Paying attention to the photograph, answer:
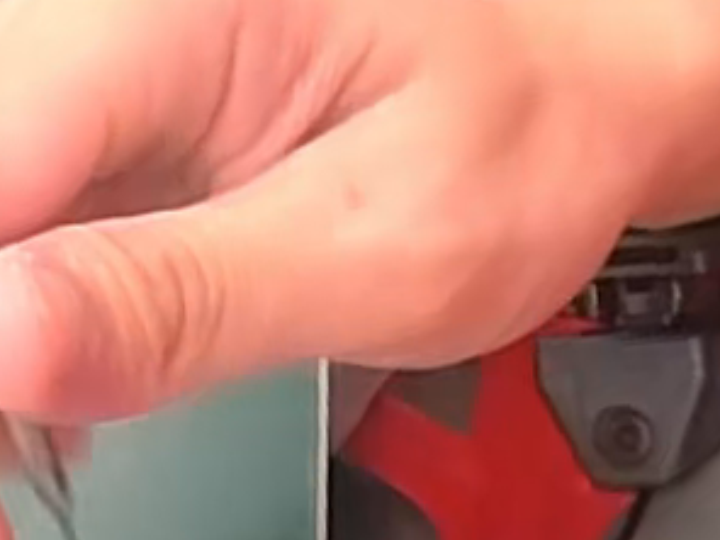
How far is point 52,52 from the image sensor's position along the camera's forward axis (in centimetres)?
16.9

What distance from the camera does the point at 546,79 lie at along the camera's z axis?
0.699 ft

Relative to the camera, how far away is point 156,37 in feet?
0.57

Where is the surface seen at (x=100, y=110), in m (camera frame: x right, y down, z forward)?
(-0.029, -0.018, 0.170)

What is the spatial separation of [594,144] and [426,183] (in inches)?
1.50

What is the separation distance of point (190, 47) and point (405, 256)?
0.03m

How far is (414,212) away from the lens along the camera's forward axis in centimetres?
18.2

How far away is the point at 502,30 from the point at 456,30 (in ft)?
0.04

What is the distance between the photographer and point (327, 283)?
176 millimetres

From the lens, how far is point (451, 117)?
0.638 feet

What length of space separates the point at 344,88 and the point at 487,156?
0.02 m

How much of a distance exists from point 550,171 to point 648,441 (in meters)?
0.10

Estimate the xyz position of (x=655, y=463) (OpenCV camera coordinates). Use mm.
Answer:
(54, 36, 289)

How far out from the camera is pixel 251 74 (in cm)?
18.4

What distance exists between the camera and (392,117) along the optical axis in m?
0.19

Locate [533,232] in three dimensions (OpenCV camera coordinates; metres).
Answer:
(0.022, -0.005, 0.197)

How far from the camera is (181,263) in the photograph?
6.51 inches

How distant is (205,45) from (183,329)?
34 mm
